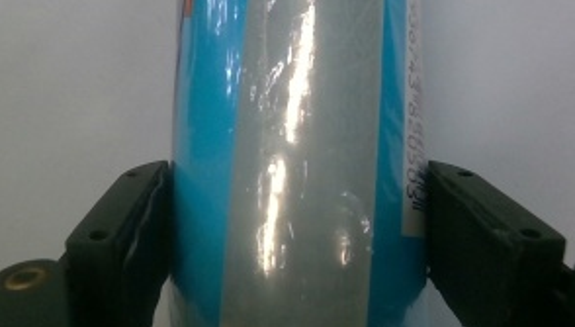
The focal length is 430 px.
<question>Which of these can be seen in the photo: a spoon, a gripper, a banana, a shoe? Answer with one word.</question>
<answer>Gripper</answer>
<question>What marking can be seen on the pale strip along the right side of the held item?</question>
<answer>It has a line of printed dark characters running lengthwise, including some digits.</answer>
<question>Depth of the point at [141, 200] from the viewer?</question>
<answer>~7.9cm.</answer>
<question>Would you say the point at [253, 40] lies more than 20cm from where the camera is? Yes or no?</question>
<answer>No.</answer>
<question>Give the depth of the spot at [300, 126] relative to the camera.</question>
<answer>~7.1cm.</answer>
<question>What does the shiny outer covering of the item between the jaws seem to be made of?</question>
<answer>Clear plastic film</answer>
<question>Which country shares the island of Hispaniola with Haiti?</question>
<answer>The Dominican Republic shares the island of Hispaniola with Haiti.</answer>
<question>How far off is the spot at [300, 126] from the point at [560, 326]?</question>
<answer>~5.0cm.</answer>
